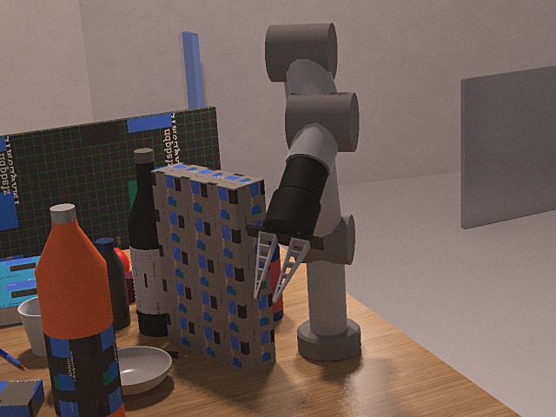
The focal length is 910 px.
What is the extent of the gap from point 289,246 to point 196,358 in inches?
16.42

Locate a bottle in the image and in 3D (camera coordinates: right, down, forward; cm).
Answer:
(77, 321), at (-24.5, 13.8, 110.8)

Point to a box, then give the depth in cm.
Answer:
(214, 265), 131.0 cm

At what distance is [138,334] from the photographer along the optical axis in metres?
1.480

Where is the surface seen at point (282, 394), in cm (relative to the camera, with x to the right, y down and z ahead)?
(0.7, 26.0, 126.4)

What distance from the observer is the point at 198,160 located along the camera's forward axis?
2116 mm

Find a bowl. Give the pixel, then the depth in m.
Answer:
[142,367], 1.351 m

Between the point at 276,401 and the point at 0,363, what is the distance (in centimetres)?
46.0

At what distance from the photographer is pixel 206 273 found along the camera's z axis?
1.328m

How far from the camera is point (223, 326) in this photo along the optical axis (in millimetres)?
1332

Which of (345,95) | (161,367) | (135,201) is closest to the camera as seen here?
(345,95)

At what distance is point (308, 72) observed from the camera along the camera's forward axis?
1132 mm

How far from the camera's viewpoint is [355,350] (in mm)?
1360

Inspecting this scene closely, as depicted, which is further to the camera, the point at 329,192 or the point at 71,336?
the point at 329,192

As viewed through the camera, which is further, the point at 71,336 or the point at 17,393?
the point at 17,393

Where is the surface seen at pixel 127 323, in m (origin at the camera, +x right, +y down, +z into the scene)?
(-0.251, 0.192, 1.512)

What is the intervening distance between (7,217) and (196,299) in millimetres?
774

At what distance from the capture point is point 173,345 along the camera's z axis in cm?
143.5

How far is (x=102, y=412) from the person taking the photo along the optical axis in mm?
1152

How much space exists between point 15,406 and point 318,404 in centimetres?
40.7
